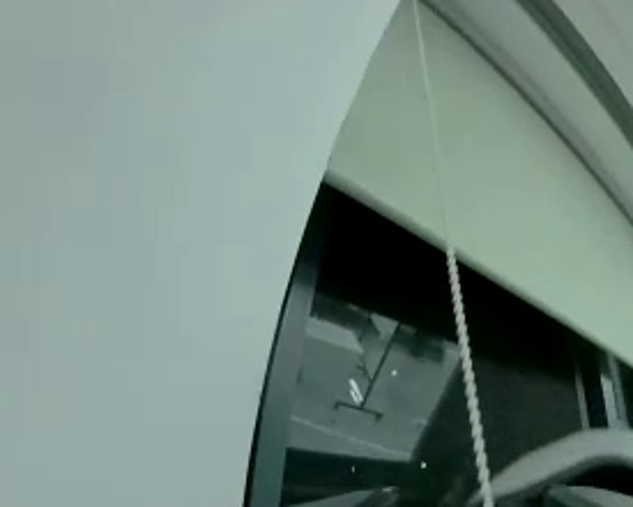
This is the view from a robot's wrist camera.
### Judging from the image, how far is the spot at pixel (572, 386) from the spot at pixel (341, 489)? Use meters.
0.544 m

### Is the separation between the spot at pixel (500, 10) and the camera under 0.56 m?
no

### distance from camera to the spot at pixel (544, 116)? Use meters.
0.937 m

